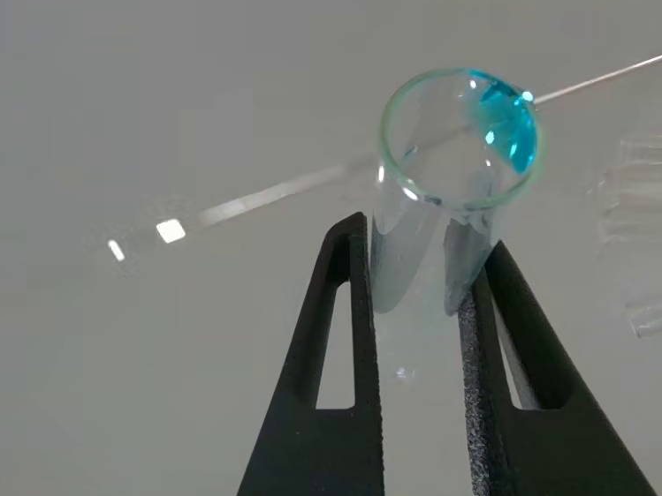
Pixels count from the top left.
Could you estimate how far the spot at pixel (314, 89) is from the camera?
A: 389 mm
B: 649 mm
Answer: A: 389 mm
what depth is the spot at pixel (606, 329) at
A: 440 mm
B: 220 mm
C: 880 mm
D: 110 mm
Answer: A: 440 mm
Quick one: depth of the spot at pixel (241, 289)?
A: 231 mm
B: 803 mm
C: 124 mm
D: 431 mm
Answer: D: 431 mm
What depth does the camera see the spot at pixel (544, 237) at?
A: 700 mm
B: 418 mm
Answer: B: 418 mm
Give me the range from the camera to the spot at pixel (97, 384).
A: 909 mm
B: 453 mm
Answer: B: 453 mm
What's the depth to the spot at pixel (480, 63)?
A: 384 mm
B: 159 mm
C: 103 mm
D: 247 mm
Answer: A: 384 mm
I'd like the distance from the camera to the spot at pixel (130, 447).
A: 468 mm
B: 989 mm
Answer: A: 468 mm
